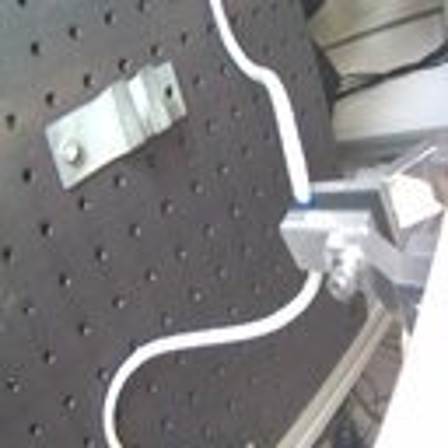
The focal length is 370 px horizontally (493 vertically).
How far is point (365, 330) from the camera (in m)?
0.380
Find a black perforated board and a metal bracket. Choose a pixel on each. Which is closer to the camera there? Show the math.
Black perforated board: pixel (176, 232), depth ≈ 24.3 cm
Metal bracket: pixel (106, 127), depth ≈ 20.9 cm
Depths: 20.9 < 24.3
Closer: metal bracket
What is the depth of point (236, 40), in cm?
27.0
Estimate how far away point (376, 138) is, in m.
0.998
